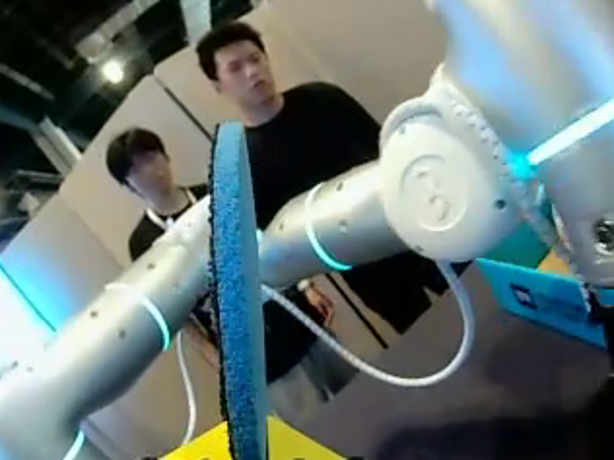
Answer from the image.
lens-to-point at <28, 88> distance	4.68 m
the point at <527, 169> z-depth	0.20 m
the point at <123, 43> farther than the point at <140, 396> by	3.45 m
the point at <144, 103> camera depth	1.56 m
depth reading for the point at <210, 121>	1.59 m
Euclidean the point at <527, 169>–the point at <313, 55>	1.78 m
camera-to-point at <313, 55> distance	1.80 m
